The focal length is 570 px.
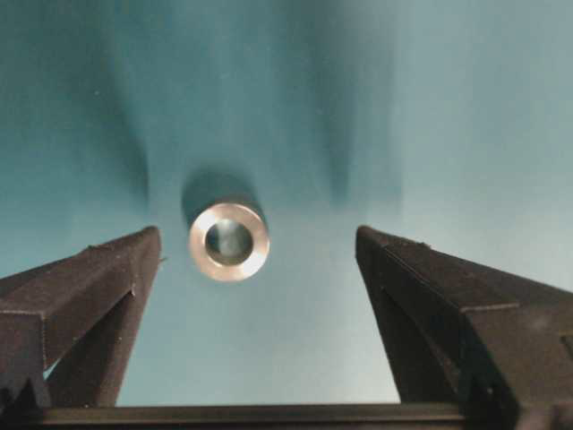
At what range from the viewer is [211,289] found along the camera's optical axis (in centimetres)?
21.0

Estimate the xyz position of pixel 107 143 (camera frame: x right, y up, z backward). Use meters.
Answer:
(-0.057, 0.023, -0.193)

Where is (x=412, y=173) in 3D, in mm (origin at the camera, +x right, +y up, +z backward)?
(49, 14, -204)

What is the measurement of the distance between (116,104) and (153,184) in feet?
0.097

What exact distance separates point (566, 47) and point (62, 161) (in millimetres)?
174

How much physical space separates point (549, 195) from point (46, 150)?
0.582 feet

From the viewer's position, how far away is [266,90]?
195 millimetres

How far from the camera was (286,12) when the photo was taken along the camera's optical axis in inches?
7.41

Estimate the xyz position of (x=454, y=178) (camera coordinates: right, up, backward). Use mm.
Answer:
(64, 12, -205)

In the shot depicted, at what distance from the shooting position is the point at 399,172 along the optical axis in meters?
0.204

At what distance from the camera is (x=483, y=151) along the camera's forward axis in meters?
0.203

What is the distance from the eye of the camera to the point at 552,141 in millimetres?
199

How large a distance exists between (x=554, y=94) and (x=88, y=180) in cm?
16.3

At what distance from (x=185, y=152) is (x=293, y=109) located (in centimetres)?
4.0

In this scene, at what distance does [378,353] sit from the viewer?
0.711 ft

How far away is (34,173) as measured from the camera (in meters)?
0.195

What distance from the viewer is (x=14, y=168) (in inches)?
7.64
